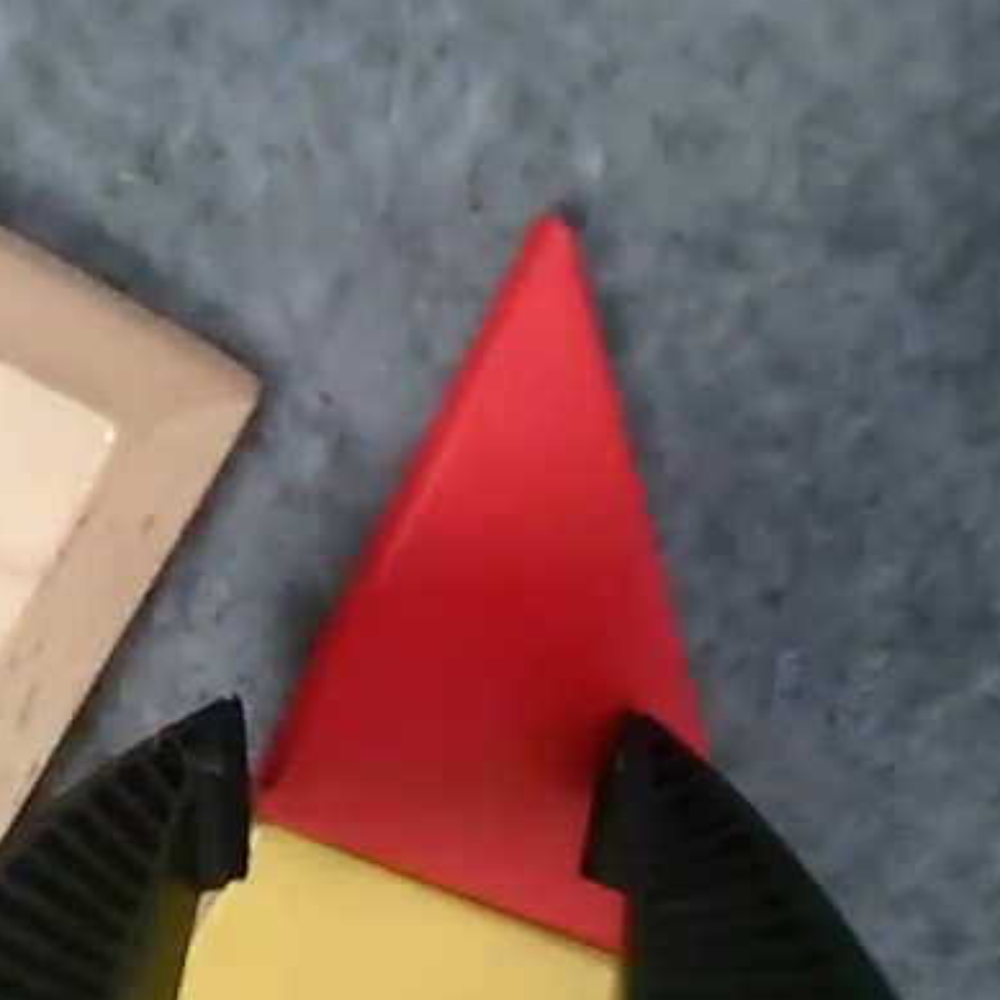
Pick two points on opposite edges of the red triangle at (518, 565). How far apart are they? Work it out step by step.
Physical span: about 3.3 cm
Endpoints: (391, 509), (678, 636)
Span in the image = sqrt((678 - 391)^2 + (636 - 509)^2) = 314 px
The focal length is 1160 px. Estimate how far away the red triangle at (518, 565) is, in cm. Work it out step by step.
Distance = focal length * physical span / span in the image = 1160 * 3.3 / 314 = 12.2 cm
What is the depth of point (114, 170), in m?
0.104
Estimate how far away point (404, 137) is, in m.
0.105
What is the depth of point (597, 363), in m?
0.108
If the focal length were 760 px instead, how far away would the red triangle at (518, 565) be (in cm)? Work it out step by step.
Distance = focal length * physical span / span in the image = 760 * 3.3 / 314 = 8.0 cm
